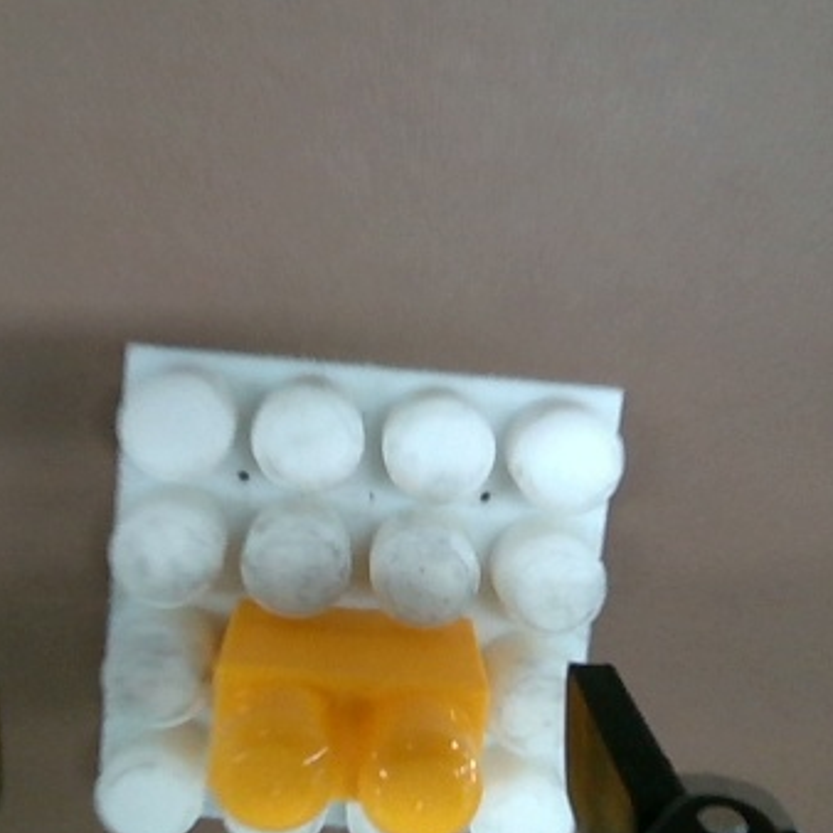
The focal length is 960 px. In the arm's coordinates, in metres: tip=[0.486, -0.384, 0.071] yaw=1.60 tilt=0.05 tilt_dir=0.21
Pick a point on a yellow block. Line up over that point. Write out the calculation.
Yellow block: at (346, 718)
Going straight down, the gripper lands at: (300, 564)
Error right in the image: about 0.009 m
Error up in the image: about -0.022 m
Image right, in the arm's axes = (cos(yaw), sin(yaw)) = (cos(1.60), sin(1.60)) = (-0.029, 1.000)
Image up, in the arm's axes = (-sin(yaw), cos(yaw)) = (-1.000, -0.029)
Move = error right * image right + error up * image up = 0.009 * (-0.029, 1.000) + (-0.022) * (-1.000, -0.029) = (0.022, 0.010) m
New position = tip + move = (0.486, -0.384) + (0.022, 0.010) = (0.508, -0.374) m
Length of the move = sqrt(0.022^2 + 0.010^2) = 0.024 m
Lined up to begin with (within 0.02 m)? 0.024 >= 0.02, so no
